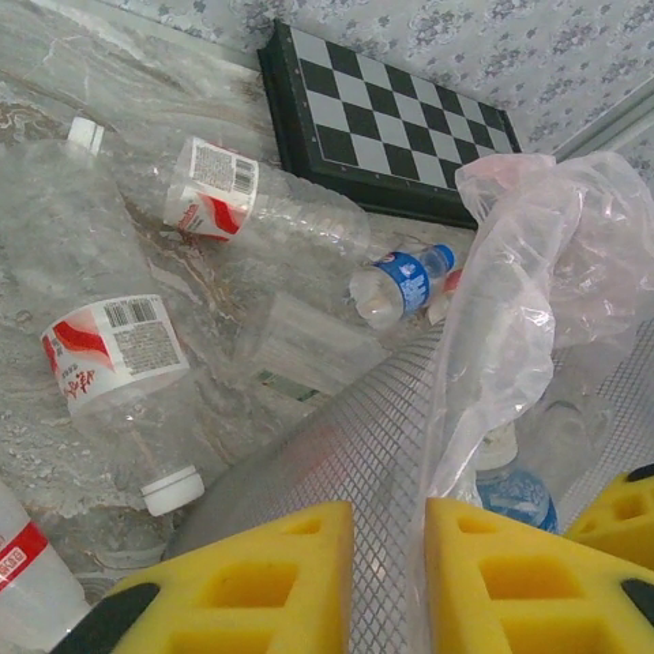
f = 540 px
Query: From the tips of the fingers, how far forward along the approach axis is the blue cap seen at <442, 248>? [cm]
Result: The blue cap seen at <442, 248>: 43.6 cm.
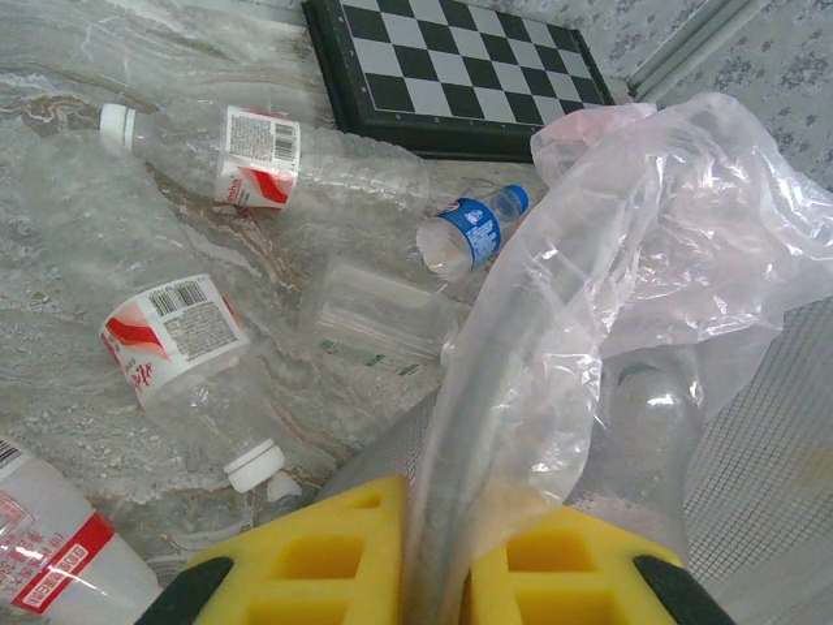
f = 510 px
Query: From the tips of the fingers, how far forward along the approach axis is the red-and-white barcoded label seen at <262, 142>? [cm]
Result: The red-and-white barcoded label seen at <262, 142>: 28.7 cm.
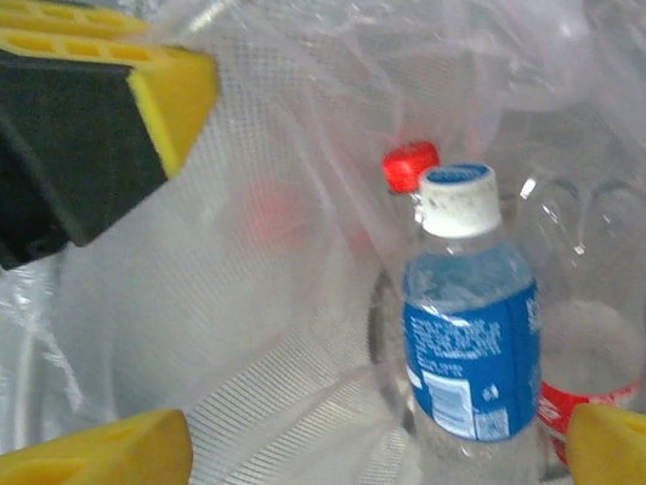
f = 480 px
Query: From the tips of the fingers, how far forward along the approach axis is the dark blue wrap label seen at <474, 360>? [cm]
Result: The dark blue wrap label seen at <474, 360>: 8.3 cm.
